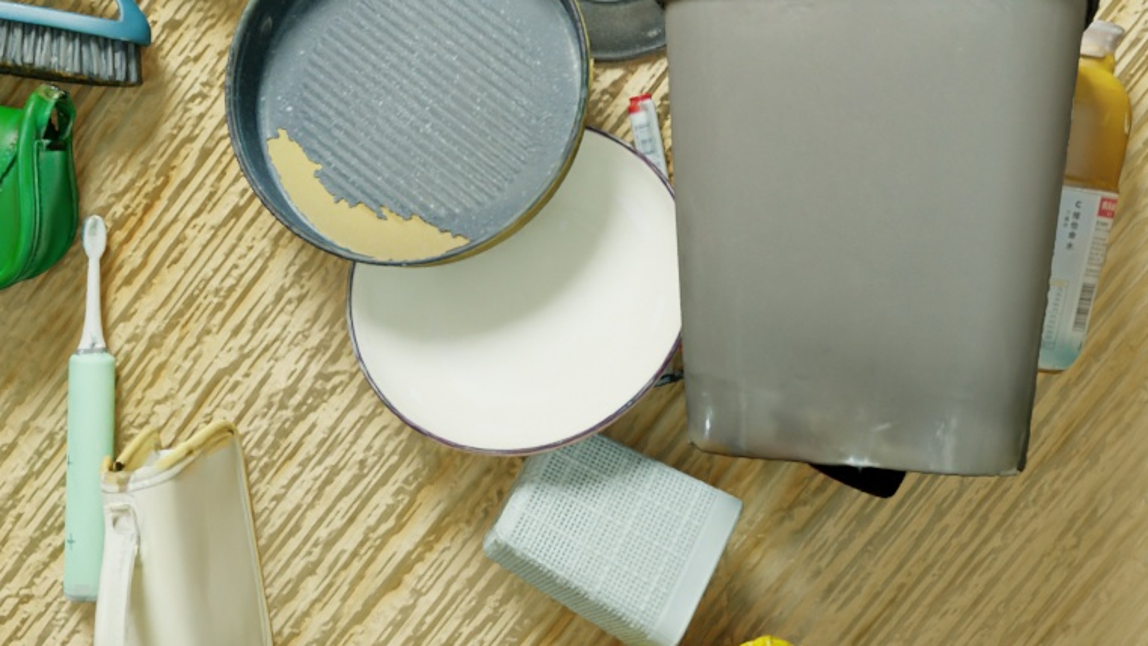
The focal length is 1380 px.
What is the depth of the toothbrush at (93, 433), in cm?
79.4
